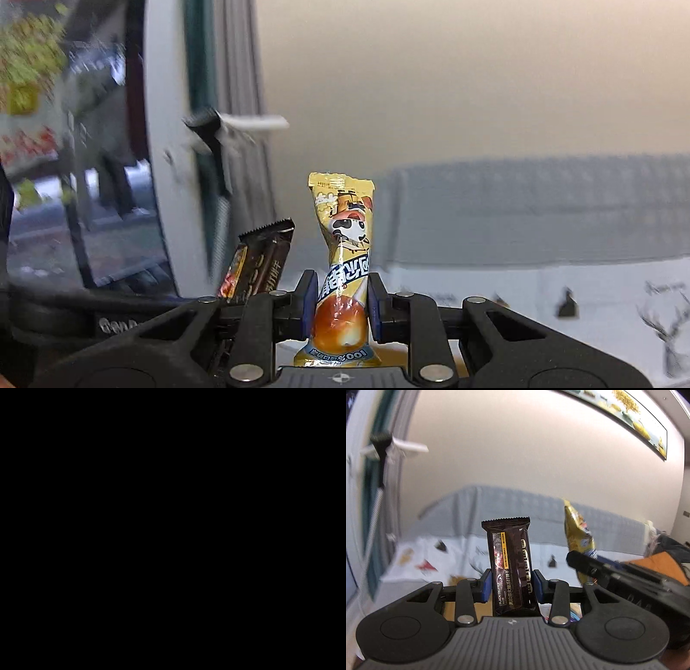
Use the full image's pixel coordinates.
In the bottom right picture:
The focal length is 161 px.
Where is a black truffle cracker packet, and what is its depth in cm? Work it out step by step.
Pixel: (510, 562)
Edges: (491, 570), (531, 565)
Size in pixels = sqrt((531 - 491)^2 + (570 - 565)^2) = 40 px
Physical size ≈ 3.7 cm
Distance from the camera = focal length * physical size / size in pixels = 161 * 3.7 / 40 = 14.9 cm
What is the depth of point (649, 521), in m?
1.135
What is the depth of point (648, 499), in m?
1.119
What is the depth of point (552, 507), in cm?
88.6
